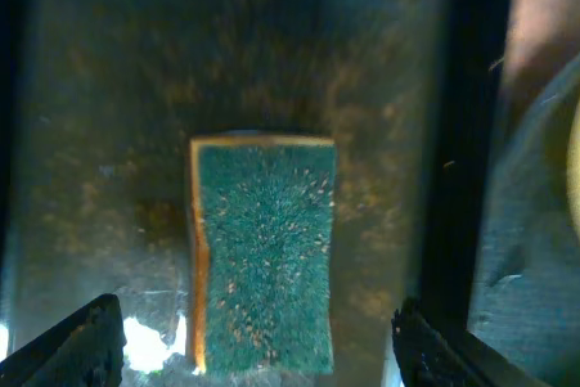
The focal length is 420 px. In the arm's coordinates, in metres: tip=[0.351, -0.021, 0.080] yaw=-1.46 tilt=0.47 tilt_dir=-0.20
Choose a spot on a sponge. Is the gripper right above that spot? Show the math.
Sponge: pixel (266, 253)
Spot straight below the gripper: (234, 262)
Offset right in the picture ~ 0.011 m
Offset up in the picture ~ 0.003 m
Picture right, in the arm's axes = (cos(yaw), sin(yaw)) = (cos(-1.46), sin(-1.46)) = (0.111, -0.994)
Picture up, in the arm's axes = (-sin(yaw), cos(yaw)) = (0.994, 0.111)
Move = offset right * picture right + offset up * picture up = 0.011 * (0.111, -0.994) + 0.003 * (0.994, 0.111) = (0.004, -0.011) m
Target = tip + move = (0.351, -0.021) + (0.004, -0.011) = (0.355, -0.032) m
Length of the move = sqrt(0.004**2 + (-0.011)**2) = 0.012 m
Lined up (within 0.02 m)? 0.012 < 0.02, so yes
